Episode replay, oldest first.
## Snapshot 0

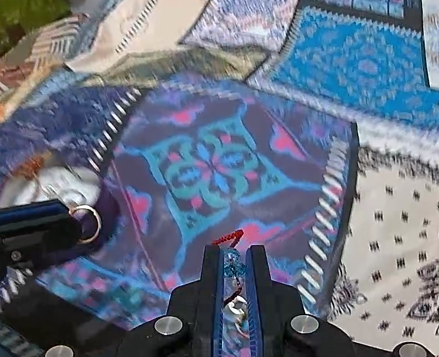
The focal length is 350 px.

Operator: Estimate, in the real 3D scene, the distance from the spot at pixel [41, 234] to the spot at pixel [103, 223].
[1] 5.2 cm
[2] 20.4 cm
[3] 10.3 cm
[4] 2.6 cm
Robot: [3]
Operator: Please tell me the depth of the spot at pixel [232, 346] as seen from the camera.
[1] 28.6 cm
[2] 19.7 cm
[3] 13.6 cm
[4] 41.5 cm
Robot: [2]
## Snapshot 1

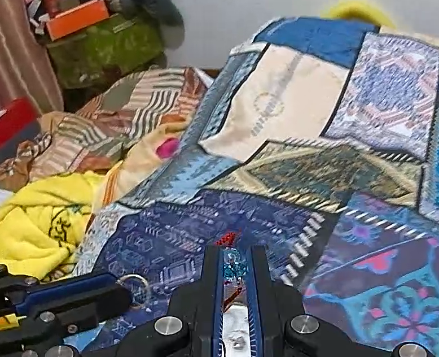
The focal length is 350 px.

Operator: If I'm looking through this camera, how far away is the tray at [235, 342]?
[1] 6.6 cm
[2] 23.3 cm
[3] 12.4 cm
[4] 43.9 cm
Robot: [2]
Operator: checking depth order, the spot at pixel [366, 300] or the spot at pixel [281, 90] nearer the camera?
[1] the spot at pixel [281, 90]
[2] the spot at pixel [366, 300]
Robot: [2]
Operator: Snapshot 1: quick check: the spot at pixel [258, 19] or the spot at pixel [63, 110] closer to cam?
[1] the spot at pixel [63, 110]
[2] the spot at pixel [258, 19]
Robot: [2]
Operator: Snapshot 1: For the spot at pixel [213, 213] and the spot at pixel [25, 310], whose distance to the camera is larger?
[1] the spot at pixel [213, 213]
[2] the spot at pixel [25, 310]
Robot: [1]
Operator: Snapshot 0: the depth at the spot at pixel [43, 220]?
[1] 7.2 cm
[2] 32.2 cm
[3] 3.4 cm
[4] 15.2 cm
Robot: [4]
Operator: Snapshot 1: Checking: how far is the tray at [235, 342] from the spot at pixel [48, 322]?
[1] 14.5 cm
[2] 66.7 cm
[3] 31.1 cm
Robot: [1]
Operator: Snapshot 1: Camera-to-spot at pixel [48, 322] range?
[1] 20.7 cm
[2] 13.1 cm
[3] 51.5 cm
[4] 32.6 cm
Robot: [2]
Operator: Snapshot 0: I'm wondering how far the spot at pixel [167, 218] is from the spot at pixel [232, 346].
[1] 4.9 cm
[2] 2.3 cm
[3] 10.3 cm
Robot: [3]
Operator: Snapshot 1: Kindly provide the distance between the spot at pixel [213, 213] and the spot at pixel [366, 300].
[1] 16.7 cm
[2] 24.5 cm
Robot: [1]
